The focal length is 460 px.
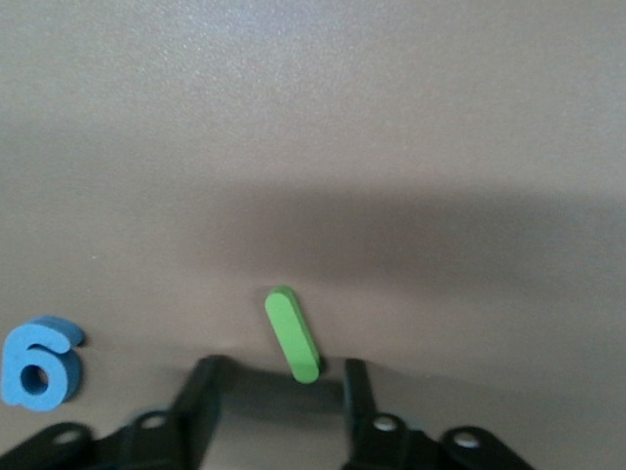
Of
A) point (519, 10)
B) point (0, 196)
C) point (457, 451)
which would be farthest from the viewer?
point (0, 196)

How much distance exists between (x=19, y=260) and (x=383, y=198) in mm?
127

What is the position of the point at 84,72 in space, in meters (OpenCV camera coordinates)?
(-0.073, -0.052, 0.142)

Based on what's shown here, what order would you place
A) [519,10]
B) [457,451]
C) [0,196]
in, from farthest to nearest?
[0,196]
[519,10]
[457,451]

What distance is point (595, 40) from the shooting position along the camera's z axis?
0.430 ft

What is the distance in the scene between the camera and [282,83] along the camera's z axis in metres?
0.139

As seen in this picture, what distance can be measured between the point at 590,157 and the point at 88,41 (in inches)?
6.30

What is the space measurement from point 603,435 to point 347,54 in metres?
0.154

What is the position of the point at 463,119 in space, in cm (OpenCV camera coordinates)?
(4.6, -3.5, 13.8)

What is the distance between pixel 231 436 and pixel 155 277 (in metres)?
0.064

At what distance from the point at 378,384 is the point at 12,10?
17.0 cm

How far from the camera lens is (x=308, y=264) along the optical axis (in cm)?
15.1

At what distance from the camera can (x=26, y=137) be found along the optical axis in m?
0.148

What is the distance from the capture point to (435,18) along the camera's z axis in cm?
13.2

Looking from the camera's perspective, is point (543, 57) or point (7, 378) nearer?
point (543, 57)

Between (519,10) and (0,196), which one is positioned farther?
(0,196)

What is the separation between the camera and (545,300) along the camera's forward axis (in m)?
0.149

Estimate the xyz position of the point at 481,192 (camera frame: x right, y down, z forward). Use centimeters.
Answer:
(5.3, -1.3, 14.3)

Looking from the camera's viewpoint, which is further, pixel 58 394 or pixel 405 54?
pixel 58 394

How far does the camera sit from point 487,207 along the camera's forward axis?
5.65 inches

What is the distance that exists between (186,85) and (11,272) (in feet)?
0.298

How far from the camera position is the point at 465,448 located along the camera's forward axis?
0.347 ft

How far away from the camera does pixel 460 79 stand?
136 mm
